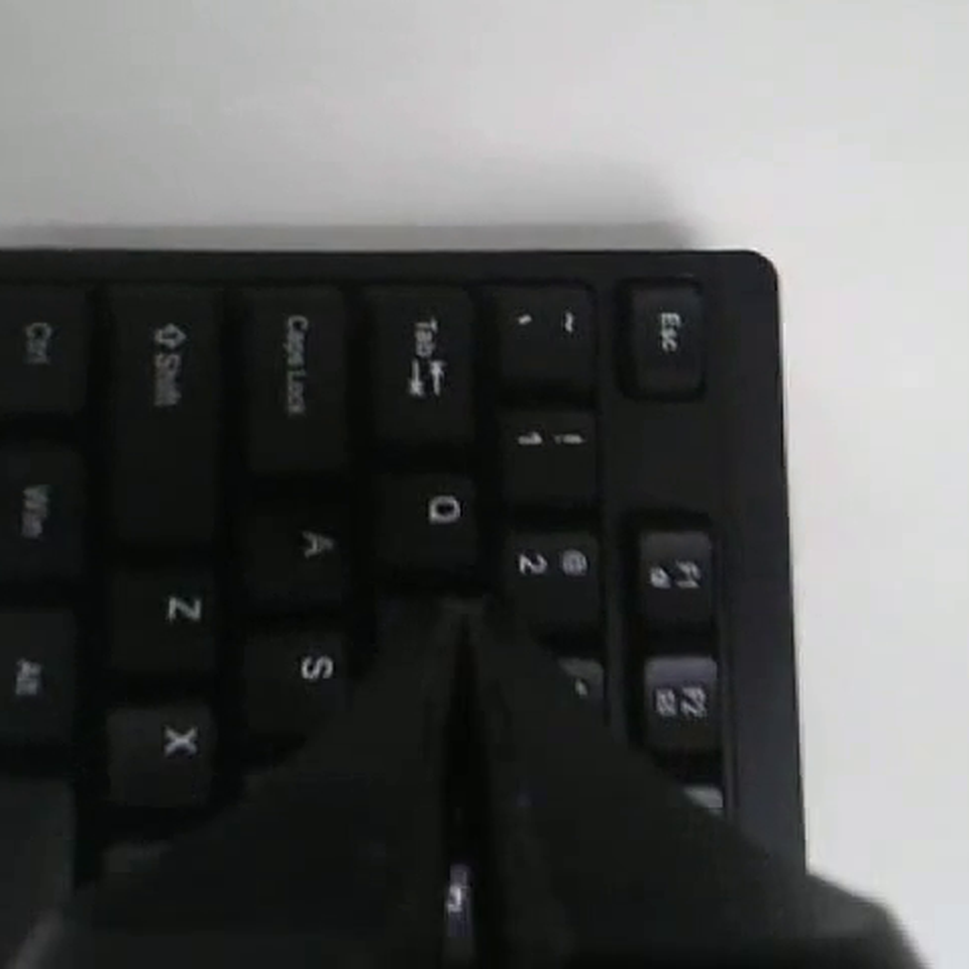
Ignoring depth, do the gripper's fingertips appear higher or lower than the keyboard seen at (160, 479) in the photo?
lower
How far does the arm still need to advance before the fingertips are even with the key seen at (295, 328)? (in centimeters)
4.6
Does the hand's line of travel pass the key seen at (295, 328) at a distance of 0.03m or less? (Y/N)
N
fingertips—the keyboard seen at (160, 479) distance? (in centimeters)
5.8
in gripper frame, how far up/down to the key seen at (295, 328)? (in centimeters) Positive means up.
3.8
